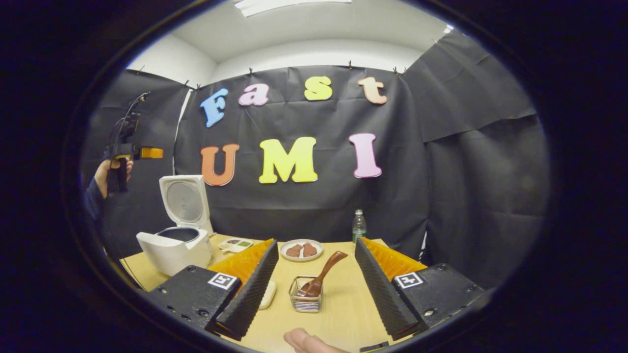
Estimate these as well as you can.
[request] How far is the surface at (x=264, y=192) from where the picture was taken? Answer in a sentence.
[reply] The depth of the surface at (x=264, y=192) is 87.5 centimeters.
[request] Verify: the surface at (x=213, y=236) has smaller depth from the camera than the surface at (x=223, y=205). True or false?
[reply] True
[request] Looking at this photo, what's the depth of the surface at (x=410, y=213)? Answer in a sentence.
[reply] Along the camera's viewing axis, the surface at (x=410, y=213) is 81.2 centimeters out.
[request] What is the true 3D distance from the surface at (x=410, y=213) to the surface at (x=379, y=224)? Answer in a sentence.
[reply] A straight line from the surface at (x=410, y=213) to the surface at (x=379, y=224) would be 22.2 centimeters long.
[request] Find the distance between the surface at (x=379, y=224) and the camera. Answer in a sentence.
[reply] The camera is separated from the surface at (x=379, y=224) by 83.6 centimeters.
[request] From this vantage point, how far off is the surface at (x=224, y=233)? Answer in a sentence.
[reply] The surface at (x=224, y=233) has a depth from the camera of 83.9 centimeters.
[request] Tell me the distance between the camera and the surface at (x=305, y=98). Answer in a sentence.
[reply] Looking through the camera, the surface at (x=305, y=98) is about 90.8 centimeters away.
